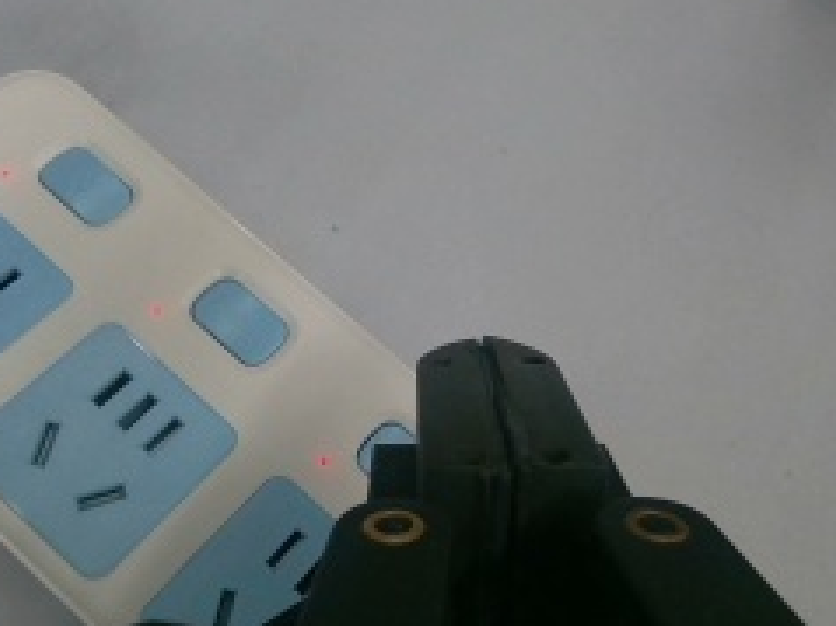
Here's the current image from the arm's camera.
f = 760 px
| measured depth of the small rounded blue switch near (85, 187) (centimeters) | 14.9 |
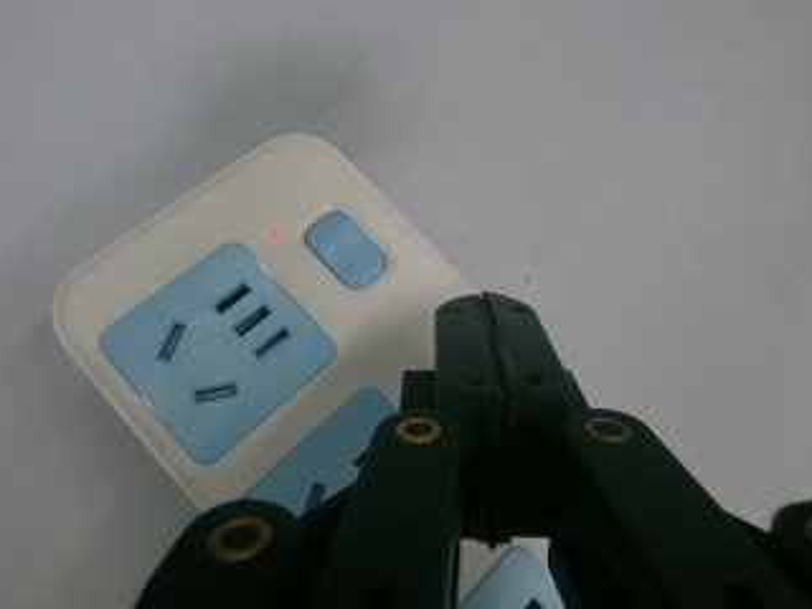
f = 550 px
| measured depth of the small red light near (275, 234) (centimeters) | 11.9 |
